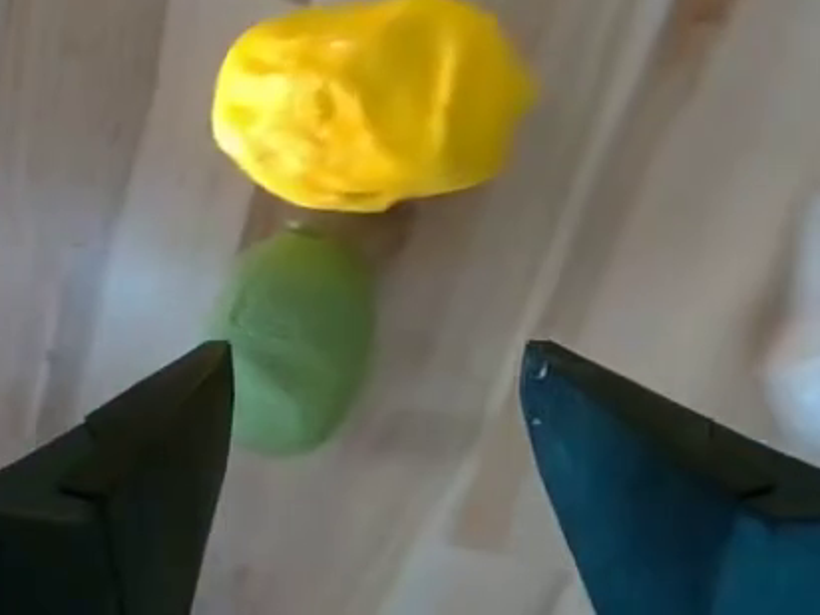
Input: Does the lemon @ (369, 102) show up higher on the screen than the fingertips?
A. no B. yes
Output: B. yes
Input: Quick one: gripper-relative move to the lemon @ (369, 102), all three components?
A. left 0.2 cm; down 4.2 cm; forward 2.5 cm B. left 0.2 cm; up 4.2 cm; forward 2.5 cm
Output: B. left 0.2 cm; up 4.2 cm; forward 2.5 cm
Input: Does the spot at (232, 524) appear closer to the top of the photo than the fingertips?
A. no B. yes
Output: A. no
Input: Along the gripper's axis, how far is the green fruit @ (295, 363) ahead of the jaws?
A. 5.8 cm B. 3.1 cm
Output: B. 3.1 cm
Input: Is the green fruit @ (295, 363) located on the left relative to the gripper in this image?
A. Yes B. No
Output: A. Yes
